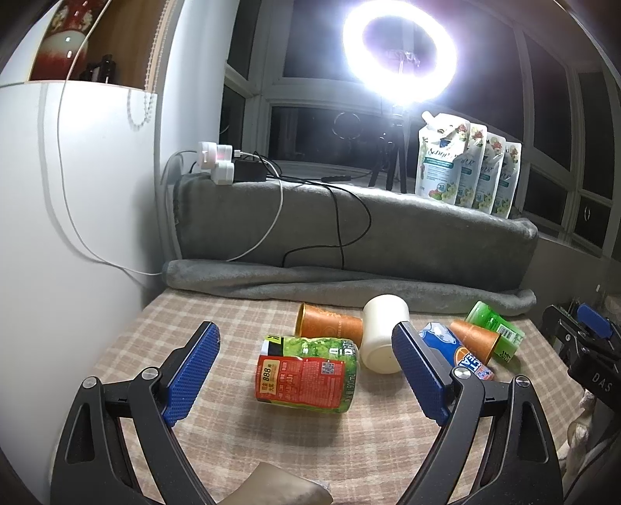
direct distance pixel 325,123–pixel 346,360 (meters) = 1.12
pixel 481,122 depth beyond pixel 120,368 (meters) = 0.66
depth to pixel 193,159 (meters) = 0.53
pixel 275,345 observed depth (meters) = 0.22
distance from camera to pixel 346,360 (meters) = 0.21
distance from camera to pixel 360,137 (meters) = 1.05
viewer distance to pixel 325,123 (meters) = 1.04
